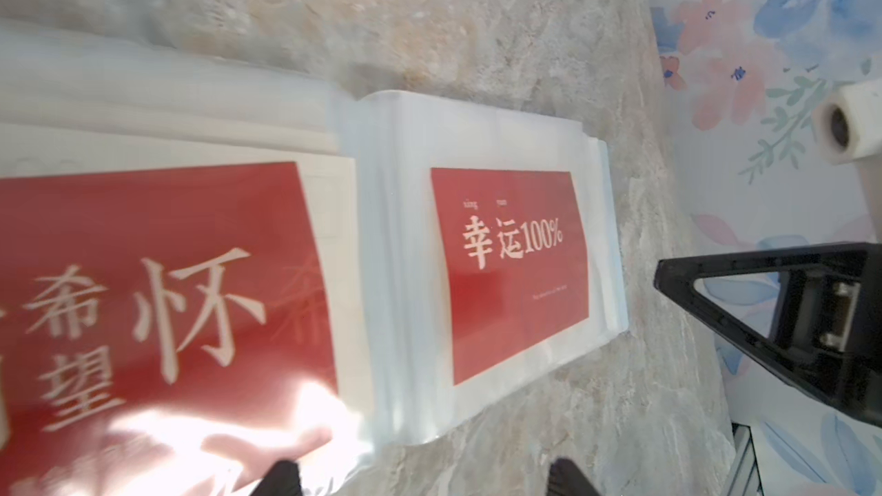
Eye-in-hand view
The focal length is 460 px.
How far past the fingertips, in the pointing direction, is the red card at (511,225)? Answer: about 16.4 cm
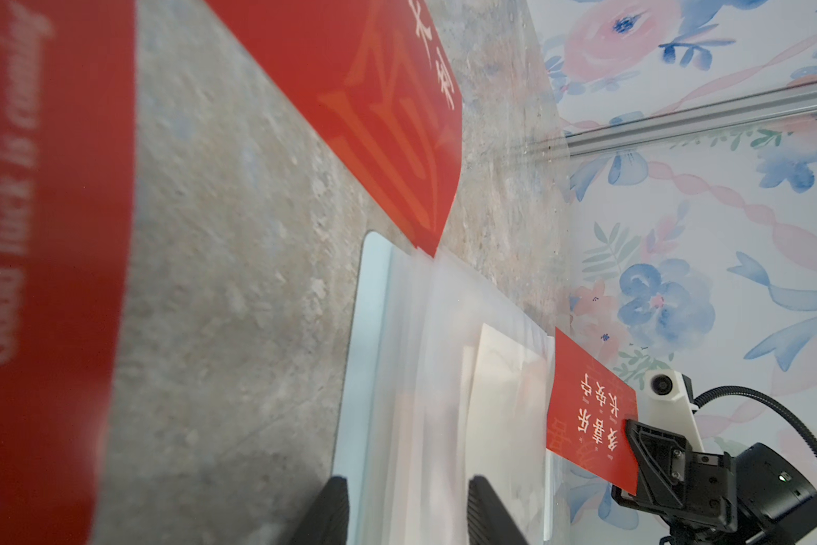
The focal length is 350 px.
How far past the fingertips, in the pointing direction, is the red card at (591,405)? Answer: about 16.6 cm
